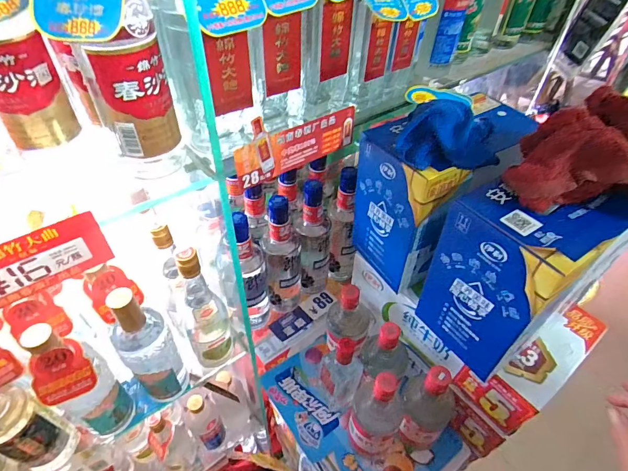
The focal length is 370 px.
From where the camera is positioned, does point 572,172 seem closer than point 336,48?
Yes

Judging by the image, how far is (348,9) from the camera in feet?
1.354

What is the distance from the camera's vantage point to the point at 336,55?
17.40 inches

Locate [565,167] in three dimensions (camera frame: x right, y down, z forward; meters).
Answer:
(0.251, -0.068, 0.374)

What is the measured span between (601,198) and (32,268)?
56.4 centimetres

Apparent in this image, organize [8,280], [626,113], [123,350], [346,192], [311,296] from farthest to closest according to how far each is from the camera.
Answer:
[311,296] → [346,192] → [123,350] → [626,113] → [8,280]

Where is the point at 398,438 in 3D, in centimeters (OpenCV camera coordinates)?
(14.3, 34.4, 63.5)

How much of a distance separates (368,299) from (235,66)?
1.554 ft

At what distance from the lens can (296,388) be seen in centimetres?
69.2

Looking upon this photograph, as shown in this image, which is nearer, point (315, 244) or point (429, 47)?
point (429, 47)

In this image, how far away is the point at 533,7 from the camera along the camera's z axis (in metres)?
0.668

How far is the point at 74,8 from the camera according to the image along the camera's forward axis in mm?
276

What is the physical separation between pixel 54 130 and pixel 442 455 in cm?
71.5

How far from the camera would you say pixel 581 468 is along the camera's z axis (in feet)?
3.017

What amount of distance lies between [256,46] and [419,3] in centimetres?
22.8

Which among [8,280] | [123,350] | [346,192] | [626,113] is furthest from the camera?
[346,192]

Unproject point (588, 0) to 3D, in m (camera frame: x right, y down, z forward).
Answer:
(0.501, -0.429, 0.683)

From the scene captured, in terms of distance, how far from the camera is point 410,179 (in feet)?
1.494

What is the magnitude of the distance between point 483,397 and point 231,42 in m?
0.567

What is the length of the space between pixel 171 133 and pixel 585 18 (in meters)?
0.782

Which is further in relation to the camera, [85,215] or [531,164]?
[531,164]

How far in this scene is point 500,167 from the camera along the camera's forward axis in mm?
466

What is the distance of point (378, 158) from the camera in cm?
49.9
